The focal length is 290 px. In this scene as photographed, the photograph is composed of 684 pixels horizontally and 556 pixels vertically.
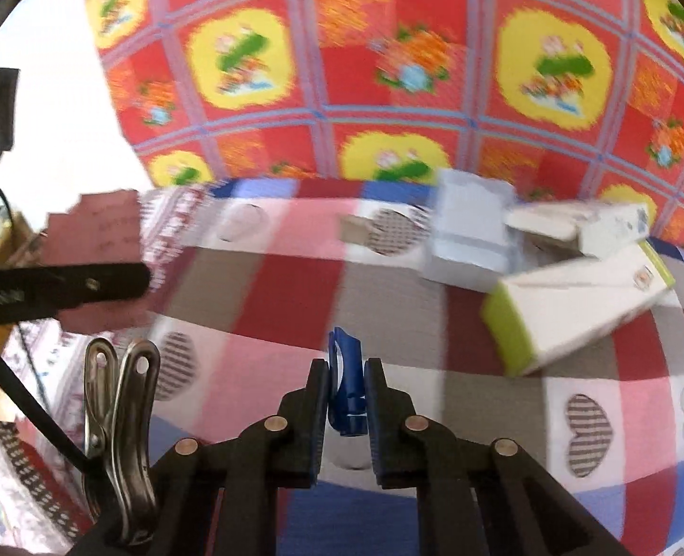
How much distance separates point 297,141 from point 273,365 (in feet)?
0.744

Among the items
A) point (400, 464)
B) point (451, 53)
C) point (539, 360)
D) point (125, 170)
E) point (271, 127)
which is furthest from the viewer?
point (125, 170)

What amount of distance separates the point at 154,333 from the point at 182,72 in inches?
10.81

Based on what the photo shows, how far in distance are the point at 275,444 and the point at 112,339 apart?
0.253m

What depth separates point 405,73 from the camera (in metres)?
0.205

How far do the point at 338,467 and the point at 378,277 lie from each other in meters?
0.143

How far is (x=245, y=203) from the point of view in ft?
1.025

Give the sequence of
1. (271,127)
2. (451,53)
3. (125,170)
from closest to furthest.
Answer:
(451,53) < (271,127) < (125,170)

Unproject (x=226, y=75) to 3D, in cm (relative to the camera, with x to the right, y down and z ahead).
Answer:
(-11.8, -20.8, 23.2)

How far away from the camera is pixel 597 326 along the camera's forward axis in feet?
0.436

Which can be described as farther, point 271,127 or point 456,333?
point 271,127

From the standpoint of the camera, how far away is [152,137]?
11.90 inches

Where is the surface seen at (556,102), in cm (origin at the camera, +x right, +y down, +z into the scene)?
(19.2, -16.2, 17.6)

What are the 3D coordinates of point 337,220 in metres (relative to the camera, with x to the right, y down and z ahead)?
(-0.004, -0.054, 0.276)

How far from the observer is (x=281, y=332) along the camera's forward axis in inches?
8.15

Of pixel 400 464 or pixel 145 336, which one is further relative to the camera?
pixel 145 336

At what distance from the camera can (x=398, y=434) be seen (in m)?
0.073

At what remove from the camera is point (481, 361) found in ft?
0.573

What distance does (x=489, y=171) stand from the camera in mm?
259

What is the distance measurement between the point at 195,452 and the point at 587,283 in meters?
0.230

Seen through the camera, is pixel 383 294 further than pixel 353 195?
No

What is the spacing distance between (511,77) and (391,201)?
0.174m

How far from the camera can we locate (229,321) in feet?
0.715
